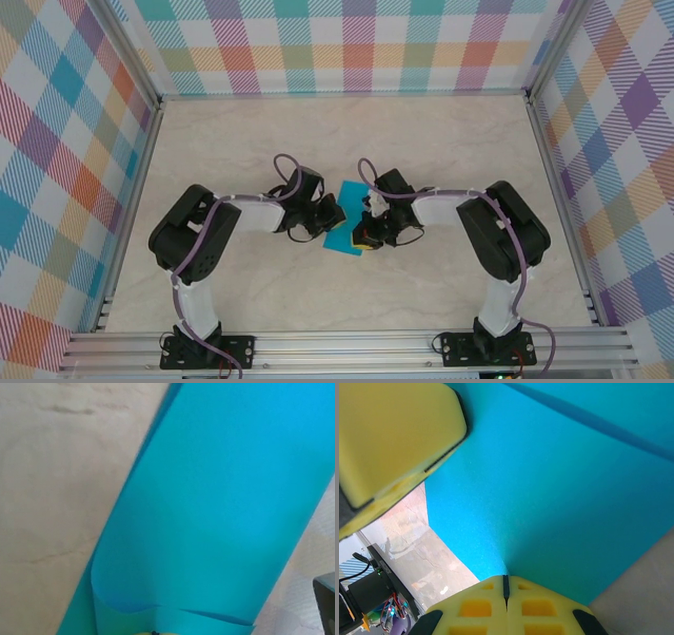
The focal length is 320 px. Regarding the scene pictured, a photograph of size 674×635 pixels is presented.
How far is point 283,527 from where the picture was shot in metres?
0.123

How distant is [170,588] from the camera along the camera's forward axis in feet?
0.289

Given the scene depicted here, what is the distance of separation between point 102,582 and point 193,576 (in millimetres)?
32

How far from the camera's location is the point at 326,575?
126mm

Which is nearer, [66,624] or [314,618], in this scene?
[66,624]

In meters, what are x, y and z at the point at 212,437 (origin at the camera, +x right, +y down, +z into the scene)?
(0.011, -0.018, 0.083)

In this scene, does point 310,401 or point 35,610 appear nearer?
point 35,610

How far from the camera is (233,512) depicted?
97mm

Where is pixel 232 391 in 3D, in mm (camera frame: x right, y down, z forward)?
(16, -29, 83)

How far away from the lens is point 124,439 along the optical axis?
6.6cm

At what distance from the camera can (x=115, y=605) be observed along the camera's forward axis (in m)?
0.076

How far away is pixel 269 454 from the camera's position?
10.2 cm

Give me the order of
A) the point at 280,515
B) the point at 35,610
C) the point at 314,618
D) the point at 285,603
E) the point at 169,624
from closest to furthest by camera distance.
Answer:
the point at 35,610 → the point at 169,624 → the point at 280,515 → the point at 285,603 → the point at 314,618

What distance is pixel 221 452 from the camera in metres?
0.087

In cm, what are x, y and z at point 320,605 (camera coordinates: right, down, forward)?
(6.2, 3.9, 12.9)

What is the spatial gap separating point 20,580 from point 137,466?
3.3 cm

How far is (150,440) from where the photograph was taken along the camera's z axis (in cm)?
7.1

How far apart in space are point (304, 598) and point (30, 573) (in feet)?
0.618

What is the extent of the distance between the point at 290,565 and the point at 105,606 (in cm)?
11.8

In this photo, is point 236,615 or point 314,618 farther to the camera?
point 314,618

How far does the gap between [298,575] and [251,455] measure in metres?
0.109

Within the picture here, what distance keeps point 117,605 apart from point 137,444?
38mm

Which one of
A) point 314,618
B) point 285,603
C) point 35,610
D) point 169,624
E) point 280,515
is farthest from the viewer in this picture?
point 314,618
